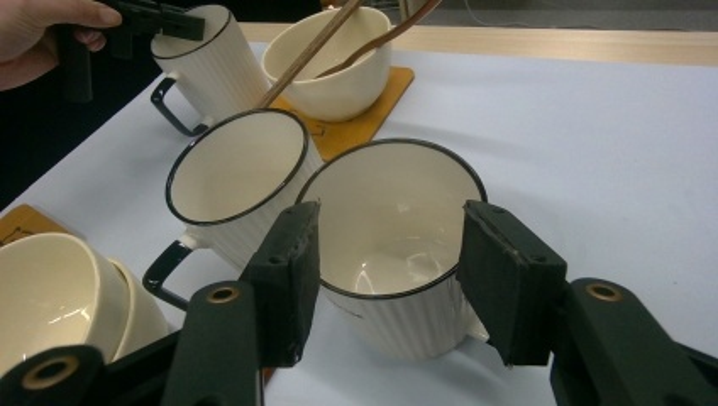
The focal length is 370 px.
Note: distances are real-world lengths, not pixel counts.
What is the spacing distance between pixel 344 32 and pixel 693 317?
35.0 centimetres

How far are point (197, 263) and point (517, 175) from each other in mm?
261

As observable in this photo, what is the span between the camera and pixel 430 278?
234mm

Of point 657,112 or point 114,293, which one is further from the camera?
point 657,112

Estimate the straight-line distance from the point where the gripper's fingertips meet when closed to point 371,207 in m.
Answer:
0.109

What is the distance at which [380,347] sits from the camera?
0.193m

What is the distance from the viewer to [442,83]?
36.0 centimetres

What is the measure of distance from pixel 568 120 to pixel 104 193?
0.455 m

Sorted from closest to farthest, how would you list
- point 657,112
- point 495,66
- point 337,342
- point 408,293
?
point 408,293, point 337,342, point 657,112, point 495,66

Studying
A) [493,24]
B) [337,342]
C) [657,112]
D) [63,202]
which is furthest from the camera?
[493,24]

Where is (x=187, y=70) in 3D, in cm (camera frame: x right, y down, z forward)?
(-15.8, -12.5, 33.8)

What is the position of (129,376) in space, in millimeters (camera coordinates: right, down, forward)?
(-40, 30, 63)

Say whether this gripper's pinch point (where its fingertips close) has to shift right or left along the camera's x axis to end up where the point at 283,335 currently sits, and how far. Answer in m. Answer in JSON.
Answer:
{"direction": "left", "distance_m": 0.025}

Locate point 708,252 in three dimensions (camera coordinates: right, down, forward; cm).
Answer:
(19.9, 2.7, 20.7)

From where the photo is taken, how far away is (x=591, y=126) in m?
0.282

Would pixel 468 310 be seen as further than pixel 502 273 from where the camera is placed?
Yes

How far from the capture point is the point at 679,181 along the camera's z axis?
0.776ft

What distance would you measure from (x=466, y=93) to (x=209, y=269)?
0.274 m

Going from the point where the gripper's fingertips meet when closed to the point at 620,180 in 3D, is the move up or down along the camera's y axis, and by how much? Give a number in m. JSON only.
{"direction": "up", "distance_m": 0.025}

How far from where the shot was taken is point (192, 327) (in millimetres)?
61

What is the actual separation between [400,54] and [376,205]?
0.254 meters

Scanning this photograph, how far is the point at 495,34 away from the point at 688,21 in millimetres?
1400

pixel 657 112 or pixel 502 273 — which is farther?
pixel 657 112

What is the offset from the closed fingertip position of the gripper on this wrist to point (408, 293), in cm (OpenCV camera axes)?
(1.0, 2.5, 2.4)

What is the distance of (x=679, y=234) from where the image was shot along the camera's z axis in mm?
217

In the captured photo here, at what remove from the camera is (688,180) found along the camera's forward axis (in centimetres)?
23.6

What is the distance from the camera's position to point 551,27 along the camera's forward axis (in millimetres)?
1469
